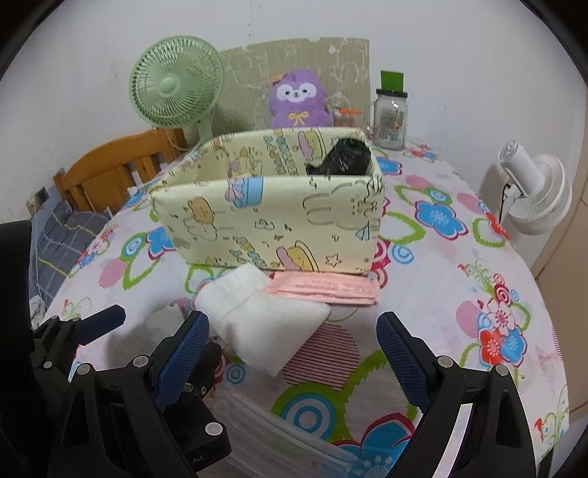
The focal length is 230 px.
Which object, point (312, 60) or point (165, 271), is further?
point (312, 60)

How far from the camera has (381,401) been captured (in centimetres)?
12.2

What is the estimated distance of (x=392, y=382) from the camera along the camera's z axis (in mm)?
131

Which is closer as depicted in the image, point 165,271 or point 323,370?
point 323,370

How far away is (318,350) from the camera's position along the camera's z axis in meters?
0.158

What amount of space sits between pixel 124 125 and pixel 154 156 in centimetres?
18.9

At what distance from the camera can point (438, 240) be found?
225 mm

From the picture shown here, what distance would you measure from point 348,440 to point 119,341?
0.739ft

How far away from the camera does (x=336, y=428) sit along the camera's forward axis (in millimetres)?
114

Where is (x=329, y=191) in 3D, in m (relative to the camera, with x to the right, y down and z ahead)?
(0.024, -0.039, 0.143)

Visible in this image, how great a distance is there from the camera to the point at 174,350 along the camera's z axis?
7.5 cm

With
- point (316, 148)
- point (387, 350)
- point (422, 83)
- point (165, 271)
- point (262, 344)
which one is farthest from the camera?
point (422, 83)

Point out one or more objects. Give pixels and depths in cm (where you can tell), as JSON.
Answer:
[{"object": "clear plastic bag", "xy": [294, 434]}, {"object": "roll", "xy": [164, 320], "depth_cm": 16.1}, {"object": "white cloth", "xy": [265, 316], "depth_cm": 15.6}, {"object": "box", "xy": [272, 213], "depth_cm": 16.1}, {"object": "white fan", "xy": [537, 191]}]

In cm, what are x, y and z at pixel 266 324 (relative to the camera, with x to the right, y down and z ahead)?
(-1.8, 5.0, 15.2)

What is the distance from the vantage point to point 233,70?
1.477ft

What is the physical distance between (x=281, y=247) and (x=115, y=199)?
973 mm

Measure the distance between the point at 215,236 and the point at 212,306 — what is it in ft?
0.194

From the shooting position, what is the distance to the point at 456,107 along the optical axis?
1.368 feet
